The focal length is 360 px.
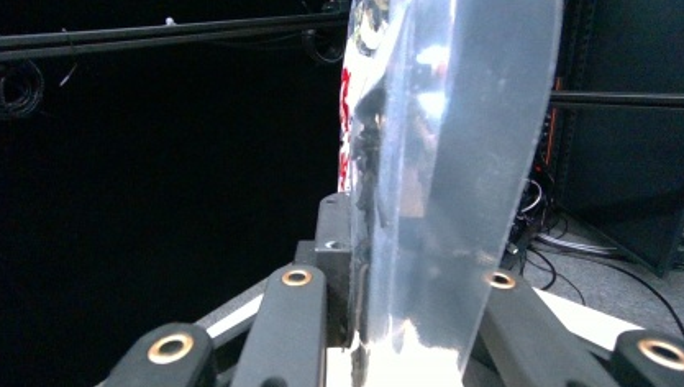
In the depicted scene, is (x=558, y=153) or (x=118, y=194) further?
(x=558, y=153)

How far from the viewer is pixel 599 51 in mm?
1330

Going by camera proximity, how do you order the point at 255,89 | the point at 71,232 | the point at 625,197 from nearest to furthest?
the point at 71,232 < the point at 255,89 < the point at 625,197

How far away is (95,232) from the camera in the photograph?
0.796 m

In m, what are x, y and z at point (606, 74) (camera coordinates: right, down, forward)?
(0.979, -0.441, 1.316)

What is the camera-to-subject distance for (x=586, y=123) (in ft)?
4.680

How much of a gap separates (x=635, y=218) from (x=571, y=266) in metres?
0.318

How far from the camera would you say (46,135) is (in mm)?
702

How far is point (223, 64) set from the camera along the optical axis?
94.2cm

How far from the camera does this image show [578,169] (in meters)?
1.510

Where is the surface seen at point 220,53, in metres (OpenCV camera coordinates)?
(-0.317, -0.367, 0.929)

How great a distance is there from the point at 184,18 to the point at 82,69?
0.237 m

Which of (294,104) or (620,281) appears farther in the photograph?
(620,281)

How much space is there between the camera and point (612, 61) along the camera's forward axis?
1282 mm

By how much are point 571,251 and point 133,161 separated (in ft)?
5.517

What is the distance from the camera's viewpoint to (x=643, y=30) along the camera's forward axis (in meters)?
1.150

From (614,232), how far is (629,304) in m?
0.265

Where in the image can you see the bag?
(453, 163)
